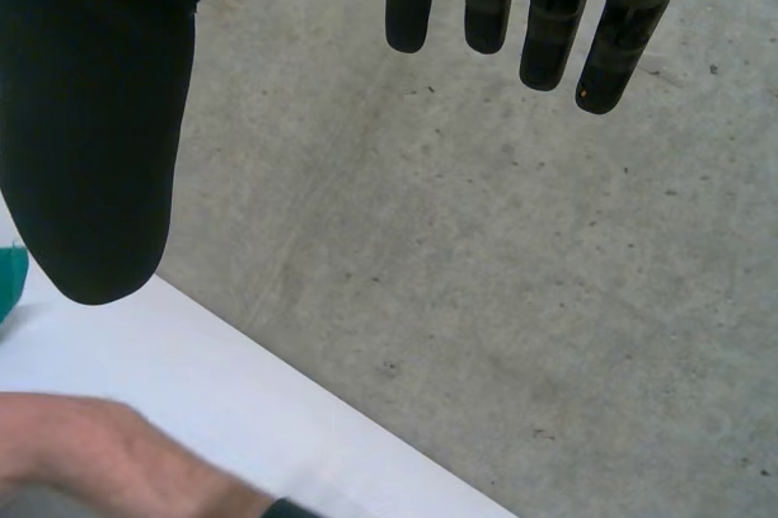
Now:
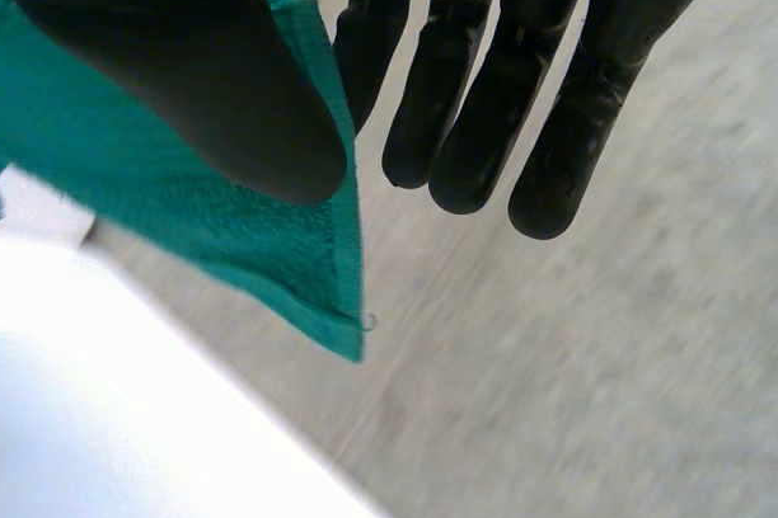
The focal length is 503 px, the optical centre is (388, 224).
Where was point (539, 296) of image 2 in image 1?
[410, 171]
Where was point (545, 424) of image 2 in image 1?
[418, 275]
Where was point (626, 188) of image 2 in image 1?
[479, 75]
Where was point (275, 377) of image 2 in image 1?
[184, 263]
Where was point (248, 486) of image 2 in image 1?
[166, 343]
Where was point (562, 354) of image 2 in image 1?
[430, 218]
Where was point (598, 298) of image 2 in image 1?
[457, 170]
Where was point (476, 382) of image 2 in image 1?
[361, 248]
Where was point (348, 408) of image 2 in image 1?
[254, 281]
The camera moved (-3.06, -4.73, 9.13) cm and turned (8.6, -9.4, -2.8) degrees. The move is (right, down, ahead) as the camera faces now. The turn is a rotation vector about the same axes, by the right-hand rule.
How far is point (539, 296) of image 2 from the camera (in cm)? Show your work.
Same point in image 1: (410, 171)
Lens distortion: small
With the camera's turn undone = (410, 171) rotated by (-8.6, 9.4, 2.8) degrees = (495, 250)
Disparity in y = 250 - 296 = -46 px
Pixels from centre = 250 - 224 = 26 px
Depth = (focal length × move down - pixels from centre × move ahead) / disparity = (503 × (-4.73) - 26 × 9.13) / (-46) = (-2379.19 - 237.38) / (-46) = -2616.57 / (-46) = 56.9 cm
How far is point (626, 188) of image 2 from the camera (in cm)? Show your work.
Same point in image 1: (479, 75)
Lens distortion: small
With the camera's turn undone = (479, 75) rotated by (-8.6, 9.4, 2.8) degrees = (569, 156)
Disparity in x = 569 - 626 = -57 px
Pixels from centre = 569 - 388 = 181 px
Depth = (focal length × move right - pixels from centre × move ahead) / disparity = (503 × (-3.06) - 181 × 9.13) / (-57) = (-1539.18 - 1652.53) / (-57) = -3191.71 / (-57) = 56.0 cm
